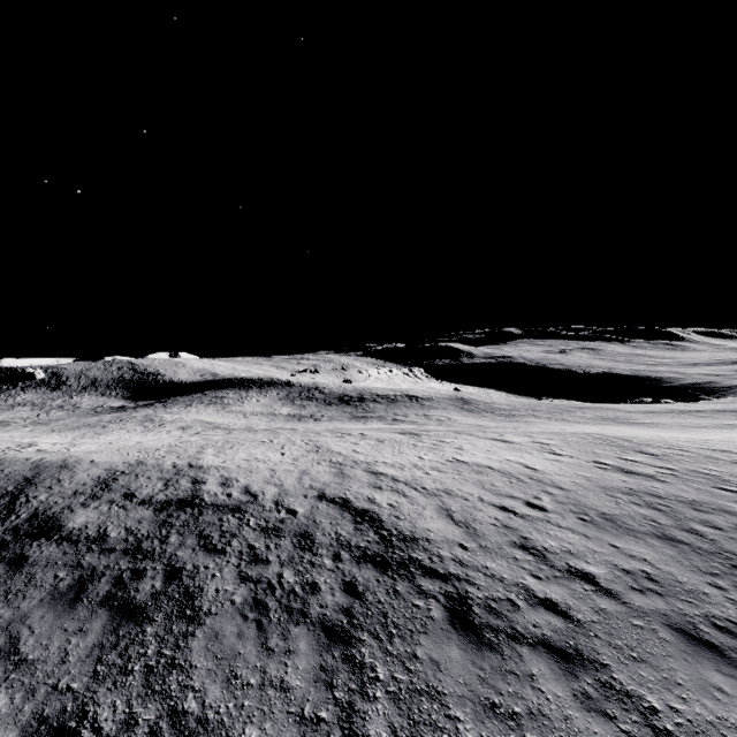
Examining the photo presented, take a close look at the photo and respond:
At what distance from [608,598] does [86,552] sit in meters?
12.3

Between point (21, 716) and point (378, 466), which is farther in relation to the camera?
point (378, 466)

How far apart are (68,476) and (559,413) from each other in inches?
2166

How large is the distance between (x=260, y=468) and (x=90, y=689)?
30.1ft

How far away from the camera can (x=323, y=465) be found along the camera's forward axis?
15500mm

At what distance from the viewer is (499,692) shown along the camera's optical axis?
571cm

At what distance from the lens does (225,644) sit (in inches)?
262

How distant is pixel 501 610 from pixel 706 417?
55948 millimetres

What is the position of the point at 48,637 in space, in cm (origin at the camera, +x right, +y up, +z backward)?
(-599, -504, -690)

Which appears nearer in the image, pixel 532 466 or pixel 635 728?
pixel 635 728

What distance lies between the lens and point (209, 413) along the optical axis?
56125 mm

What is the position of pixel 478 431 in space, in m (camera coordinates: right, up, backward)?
(7.90, -4.51, -26.47)

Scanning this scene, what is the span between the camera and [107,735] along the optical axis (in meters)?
5.25

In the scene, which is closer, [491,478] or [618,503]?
[618,503]

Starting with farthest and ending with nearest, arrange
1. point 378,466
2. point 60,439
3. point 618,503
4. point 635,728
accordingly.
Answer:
point 60,439
point 378,466
point 618,503
point 635,728

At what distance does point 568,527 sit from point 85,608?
38.7 ft

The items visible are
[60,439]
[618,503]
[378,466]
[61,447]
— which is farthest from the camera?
[60,439]

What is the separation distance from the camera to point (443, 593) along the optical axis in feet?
25.6

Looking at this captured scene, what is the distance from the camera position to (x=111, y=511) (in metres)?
11.3

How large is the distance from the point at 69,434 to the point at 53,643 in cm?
3872

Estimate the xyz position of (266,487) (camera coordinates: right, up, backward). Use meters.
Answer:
(-3.62, -4.23, -13.09)

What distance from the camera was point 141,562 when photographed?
352 inches

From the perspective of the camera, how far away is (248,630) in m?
6.96
